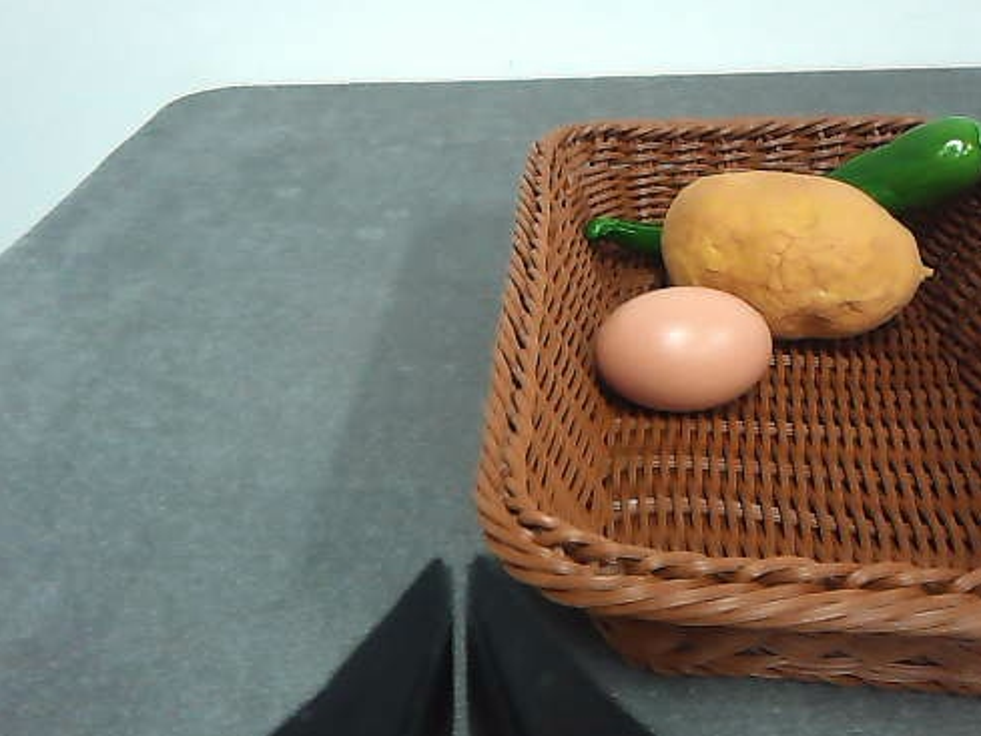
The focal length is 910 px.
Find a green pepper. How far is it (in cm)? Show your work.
Location: (937, 159)
Opposite edges: (923, 125), (953, 193)
Size in pixels = √((953 - 923)² + (193 - 125)²) = 74 px
True size ≈ 3.0 cm
Depth = focal length · true size / size in pixels = 910 · 3.0 / 74 = 36.9 cm
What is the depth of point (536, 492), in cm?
22.7
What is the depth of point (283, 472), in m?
0.32
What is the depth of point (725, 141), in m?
0.42
